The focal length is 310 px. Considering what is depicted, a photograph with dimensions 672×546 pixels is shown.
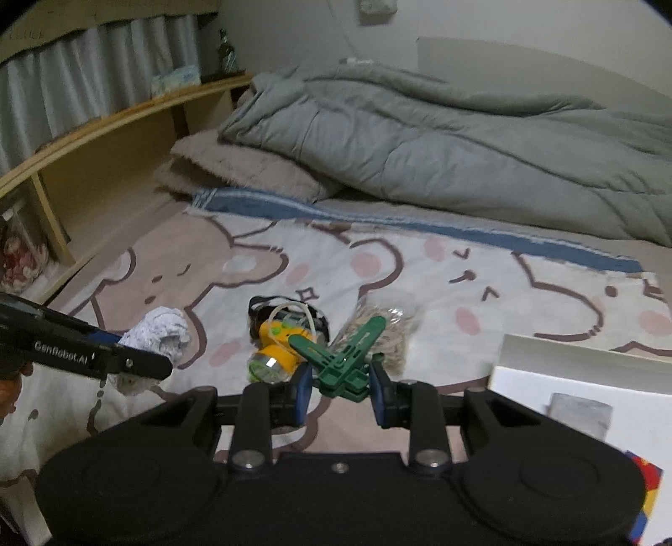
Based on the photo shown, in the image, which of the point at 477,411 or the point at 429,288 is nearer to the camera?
the point at 477,411

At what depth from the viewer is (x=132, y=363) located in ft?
0.530

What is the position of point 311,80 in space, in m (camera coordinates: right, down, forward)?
(-0.094, -0.619, 0.765)

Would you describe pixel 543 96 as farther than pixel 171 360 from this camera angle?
Yes

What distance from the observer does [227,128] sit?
610mm

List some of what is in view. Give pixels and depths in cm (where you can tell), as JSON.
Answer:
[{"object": "fuzzy beige fleece blanket", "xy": [240, 168], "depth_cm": 64.0}, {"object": "puffy grey quilted duvet", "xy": [420, 126], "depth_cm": 66.1}, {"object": "light wooden shelf", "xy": [105, 139], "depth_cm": 69.5}, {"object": "green plastic clothespin", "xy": [342, 357]}]

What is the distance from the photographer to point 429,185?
59.3 cm

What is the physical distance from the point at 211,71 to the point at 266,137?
0.848 meters

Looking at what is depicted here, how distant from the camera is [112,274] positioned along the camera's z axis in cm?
47.2

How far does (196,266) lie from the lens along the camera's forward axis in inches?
20.21

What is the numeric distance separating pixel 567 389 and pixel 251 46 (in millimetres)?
1532

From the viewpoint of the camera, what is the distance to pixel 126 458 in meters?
0.046

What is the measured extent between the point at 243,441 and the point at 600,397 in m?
0.358

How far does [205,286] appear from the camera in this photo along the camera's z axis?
0.474 meters

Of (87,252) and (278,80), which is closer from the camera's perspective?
(87,252)

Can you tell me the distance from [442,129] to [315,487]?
2.503 ft

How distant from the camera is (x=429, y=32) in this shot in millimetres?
782

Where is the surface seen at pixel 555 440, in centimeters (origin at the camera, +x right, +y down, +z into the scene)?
(4.8, 3.4, 5.3)
